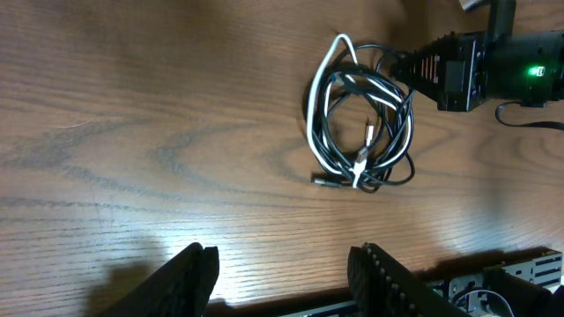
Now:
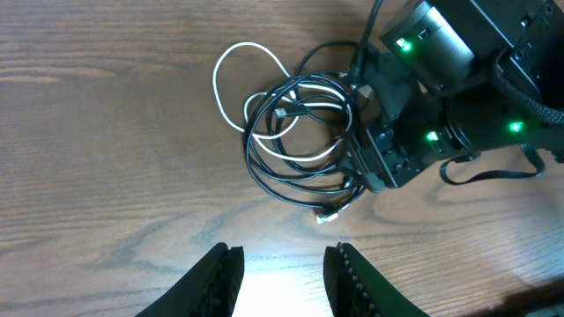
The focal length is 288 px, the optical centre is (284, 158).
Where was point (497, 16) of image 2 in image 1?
moved
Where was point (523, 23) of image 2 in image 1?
moved
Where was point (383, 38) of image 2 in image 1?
moved
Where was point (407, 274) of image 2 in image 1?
[368, 230]
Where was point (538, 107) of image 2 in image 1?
moved
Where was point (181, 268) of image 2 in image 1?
[130, 185]
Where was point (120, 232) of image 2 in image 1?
[49, 123]
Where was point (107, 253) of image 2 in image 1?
[25, 147]
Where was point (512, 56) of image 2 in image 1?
moved
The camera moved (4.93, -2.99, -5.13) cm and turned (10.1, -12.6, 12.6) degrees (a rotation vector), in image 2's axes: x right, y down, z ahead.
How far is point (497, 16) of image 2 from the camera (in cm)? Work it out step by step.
Same point in image 1: it moved, so can't triangulate
Estimated depth ~ 14.6 cm
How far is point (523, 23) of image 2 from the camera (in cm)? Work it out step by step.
Same point in image 1: it moved, so can't triangulate
Estimated depth ~ 15.2 cm
